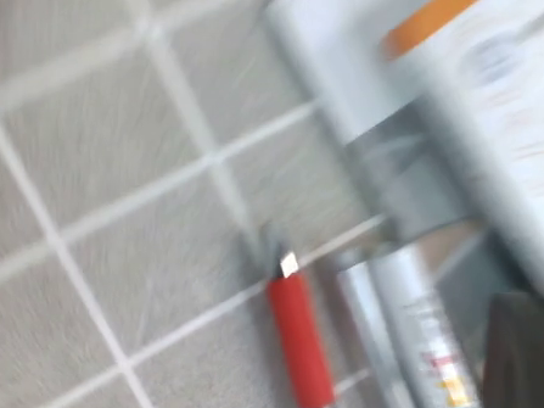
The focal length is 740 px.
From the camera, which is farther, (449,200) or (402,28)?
(449,200)

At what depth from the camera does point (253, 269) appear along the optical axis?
0.22 m

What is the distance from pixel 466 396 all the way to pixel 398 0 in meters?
0.12

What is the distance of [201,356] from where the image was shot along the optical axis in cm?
22.1

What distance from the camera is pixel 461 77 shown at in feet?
0.68

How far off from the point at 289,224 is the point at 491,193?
6.1cm

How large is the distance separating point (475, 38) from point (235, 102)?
71 millimetres

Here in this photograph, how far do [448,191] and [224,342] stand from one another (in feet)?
0.27

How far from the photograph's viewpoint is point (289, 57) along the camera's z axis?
0.22 m

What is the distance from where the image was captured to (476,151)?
0.702ft

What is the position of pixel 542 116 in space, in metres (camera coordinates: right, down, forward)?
(0.078, -0.025, 0.212)

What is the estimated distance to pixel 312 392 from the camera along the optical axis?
0.22 meters

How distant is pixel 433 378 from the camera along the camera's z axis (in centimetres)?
22.1

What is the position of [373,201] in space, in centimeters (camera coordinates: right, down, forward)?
(3.1, -0.1, 22.7)

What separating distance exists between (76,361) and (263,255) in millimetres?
62

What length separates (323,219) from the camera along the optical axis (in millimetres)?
225

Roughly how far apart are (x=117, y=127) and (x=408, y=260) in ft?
0.31

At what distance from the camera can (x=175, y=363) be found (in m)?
0.22

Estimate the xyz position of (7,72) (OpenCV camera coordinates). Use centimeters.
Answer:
(-7.3, -3.6, 20.6)
